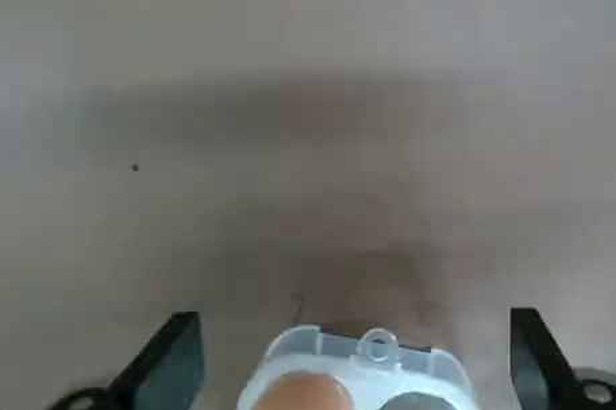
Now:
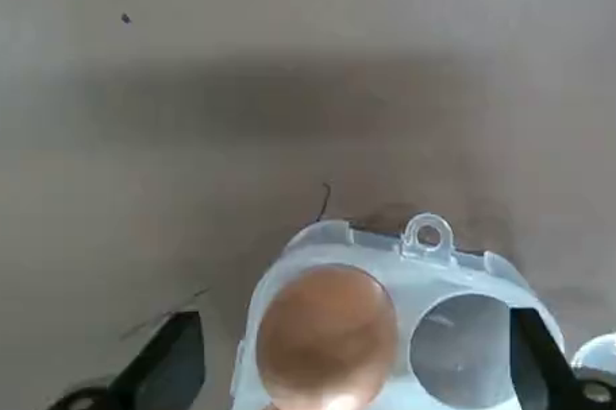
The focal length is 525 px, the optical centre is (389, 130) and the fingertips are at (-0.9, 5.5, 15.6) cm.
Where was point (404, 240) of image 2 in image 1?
[359, 351]
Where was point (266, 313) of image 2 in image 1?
out of view
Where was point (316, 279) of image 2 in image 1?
[291, 385]
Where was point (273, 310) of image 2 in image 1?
out of view
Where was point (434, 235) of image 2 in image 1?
[382, 347]
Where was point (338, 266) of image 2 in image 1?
[308, 372]
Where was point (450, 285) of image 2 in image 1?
[397, 386]
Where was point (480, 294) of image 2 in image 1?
[422, 392]
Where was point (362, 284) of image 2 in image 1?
[327, 387]
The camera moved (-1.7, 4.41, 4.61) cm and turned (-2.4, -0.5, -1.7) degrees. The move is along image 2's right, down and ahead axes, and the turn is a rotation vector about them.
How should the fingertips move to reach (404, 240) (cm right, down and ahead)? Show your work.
In image 1: (359, 351)
Lens distortion: small
With the camera's turn undone = (359, 351) rotated by (2.4, 0.5, 1.7) degrees = (358, 325)
Shift in y = 325 - 240 = 85 px
Pixels from centre = 325 - 130 = 195 px
Depth = (focal length × move down - pixels from centre × move ahead) / shift = (525 × 4.41 - 195 × 4.61) / 85 = (2315.25 - 898.95) / 85 = 1416.3 / 85 = 16.7 cm
Right of the camera = (x - centre x) × depth / focal length = (404 - 389) × 16.7 / 525 = 0.5 cm
Down from the camera = (y - centre y) × depth / focal length = (240 - 130) × 16.7 / 525 = 3.5 cm
Offset = (right, down, depth) - fingertips = (0.5, 3.5, 16.7) - (-0.9, 5.5, 15.6) = (1.4, -2.0, 1.1) cm
Would closing now pinch that exact spot? maybe
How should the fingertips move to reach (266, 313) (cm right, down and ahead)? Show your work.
In image 1: out of view, so can't triangulate
Depth ≈ 15.5 cm
Right of the camera = (x - centre x) × depth / focal length = (266 - 389) × 15.5 / 525 = -3.6 cm
Down from the camera = (y - centre y) × depth / focal length = (313 - 130) × 15.5 / 525 = 5.4 cm
Offset = (right, down, depth) - fingertips = (-3.6, 5.4, 15.5) - (-0.9, 5.5, 15.6) = (-2.7, -0.1, -0.1) cm
Would closing now pinch that exact spot? maybe
